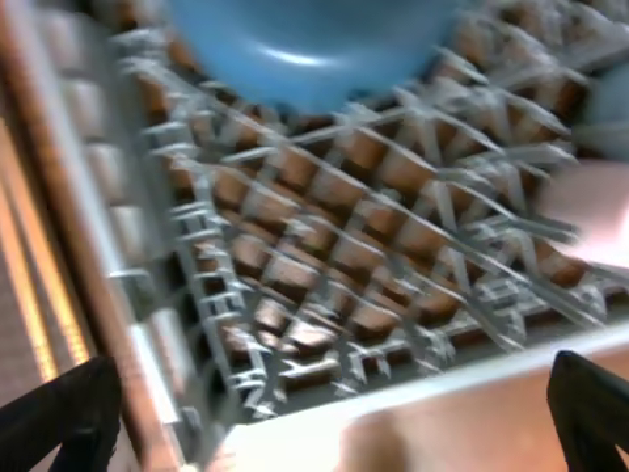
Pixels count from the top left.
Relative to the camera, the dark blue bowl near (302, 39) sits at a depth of 23 cm.
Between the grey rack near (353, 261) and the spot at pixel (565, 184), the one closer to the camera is the spot at pixel (565, 184).
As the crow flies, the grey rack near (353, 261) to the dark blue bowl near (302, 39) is 17 cm.
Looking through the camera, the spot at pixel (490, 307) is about 34 cm away.
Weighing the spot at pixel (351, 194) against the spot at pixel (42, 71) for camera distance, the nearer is the spot at pixel (42, 71).
